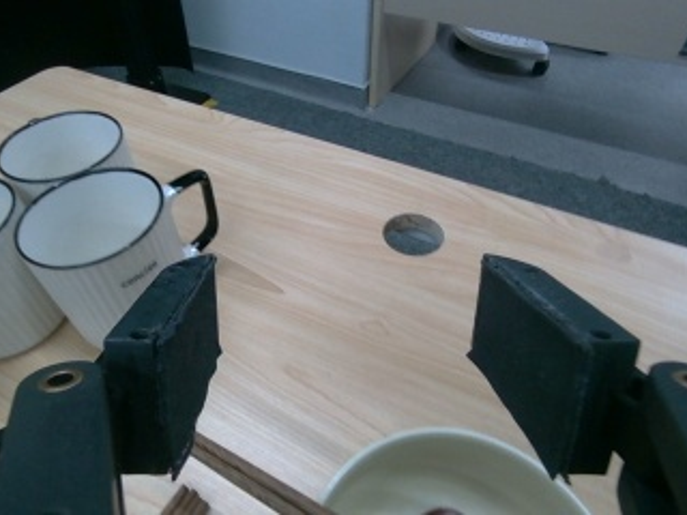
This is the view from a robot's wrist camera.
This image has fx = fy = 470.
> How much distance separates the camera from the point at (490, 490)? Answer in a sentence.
Measured from the camera, the point at (490, 490) is 8.7 in away.
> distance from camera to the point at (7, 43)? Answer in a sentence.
The camera sees the point at (7, 43) at a depth of 44.0 in.
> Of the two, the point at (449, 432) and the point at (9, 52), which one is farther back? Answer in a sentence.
Of the point at (449, 432) and the point at (9, 52), the one sitting further away is the point at (9, 52).
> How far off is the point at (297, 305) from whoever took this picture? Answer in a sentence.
Measured from the camera, the point at (297, 305) is 13.4 in away.
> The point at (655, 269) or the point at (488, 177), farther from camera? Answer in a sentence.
Between the point at (655, 269) and the point at (488, 177), the more distant from the lens is the point at (488, 177).
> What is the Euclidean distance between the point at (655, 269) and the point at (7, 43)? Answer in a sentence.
The real-world distance between the point at (655, 269) and the point at (7, 43) is approximately 56.6 in.
